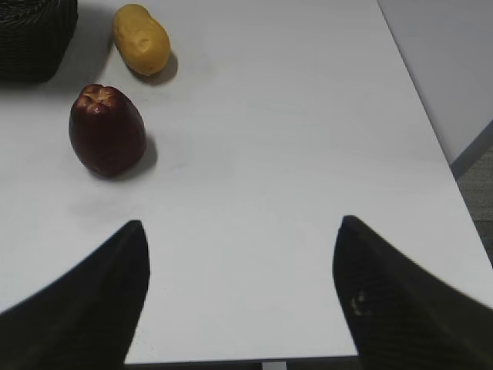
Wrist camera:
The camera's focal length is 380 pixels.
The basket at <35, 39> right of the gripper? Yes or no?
No

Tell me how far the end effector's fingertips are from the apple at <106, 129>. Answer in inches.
I estimate 10.0 inches.

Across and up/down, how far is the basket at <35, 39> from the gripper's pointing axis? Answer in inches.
Shift 8.7 inches left and 1.2 inches up.

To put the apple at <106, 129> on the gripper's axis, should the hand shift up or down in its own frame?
It's down.

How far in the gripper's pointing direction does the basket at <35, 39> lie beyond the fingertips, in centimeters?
Close to 34.5 centimeters.

